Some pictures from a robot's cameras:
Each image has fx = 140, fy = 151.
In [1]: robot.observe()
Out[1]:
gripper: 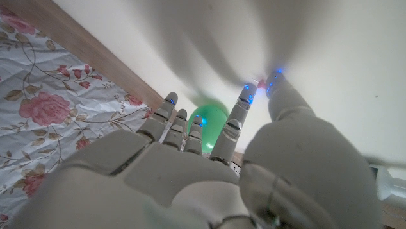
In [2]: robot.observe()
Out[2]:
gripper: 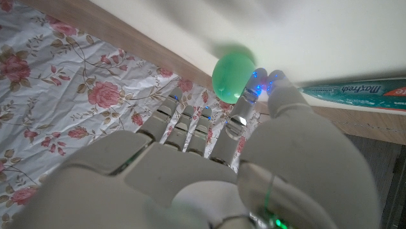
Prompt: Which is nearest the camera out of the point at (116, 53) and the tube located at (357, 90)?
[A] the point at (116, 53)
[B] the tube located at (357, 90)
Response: B

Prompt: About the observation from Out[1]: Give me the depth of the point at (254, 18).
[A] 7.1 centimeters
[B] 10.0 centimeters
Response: B

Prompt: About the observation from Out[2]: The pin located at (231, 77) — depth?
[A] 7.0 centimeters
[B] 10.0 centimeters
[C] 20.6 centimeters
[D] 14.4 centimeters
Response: C

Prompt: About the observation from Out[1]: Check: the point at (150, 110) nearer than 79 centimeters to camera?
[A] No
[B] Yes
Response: B

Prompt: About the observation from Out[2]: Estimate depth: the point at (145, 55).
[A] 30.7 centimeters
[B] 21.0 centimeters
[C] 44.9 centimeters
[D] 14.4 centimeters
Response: C

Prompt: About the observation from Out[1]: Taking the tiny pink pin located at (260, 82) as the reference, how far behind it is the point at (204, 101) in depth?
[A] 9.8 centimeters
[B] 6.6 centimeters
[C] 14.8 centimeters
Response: A

